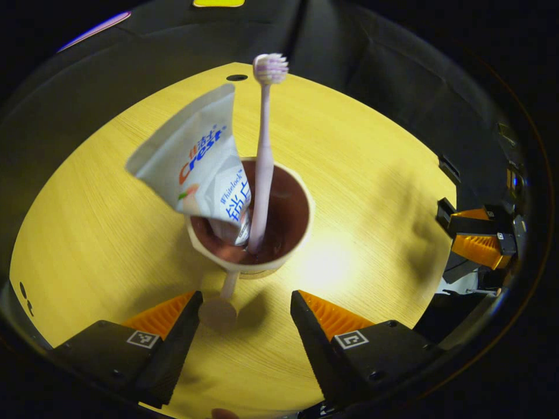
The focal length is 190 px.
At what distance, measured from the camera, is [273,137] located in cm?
26.4

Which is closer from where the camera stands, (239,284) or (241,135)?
(239,284)

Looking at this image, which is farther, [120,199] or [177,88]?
[177,88]

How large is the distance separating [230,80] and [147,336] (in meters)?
0.506

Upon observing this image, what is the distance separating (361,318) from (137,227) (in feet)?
0.828

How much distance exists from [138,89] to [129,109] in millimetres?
58

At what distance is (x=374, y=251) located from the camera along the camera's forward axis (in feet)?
0.706

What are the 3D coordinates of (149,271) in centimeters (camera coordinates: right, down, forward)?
(-14.7, 8.2, 16.5)

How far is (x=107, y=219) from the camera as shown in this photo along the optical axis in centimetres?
17.5

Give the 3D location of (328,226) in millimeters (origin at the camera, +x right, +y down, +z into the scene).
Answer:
(60, 23, 219)

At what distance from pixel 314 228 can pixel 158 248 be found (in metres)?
0.186

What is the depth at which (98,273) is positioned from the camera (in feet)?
0.468

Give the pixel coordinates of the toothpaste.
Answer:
[202, 169]

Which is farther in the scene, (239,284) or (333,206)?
(333,206)

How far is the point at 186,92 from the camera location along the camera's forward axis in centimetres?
29.3

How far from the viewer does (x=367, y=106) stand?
0.362 m

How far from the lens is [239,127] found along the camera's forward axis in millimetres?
265

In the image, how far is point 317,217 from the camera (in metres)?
0.222
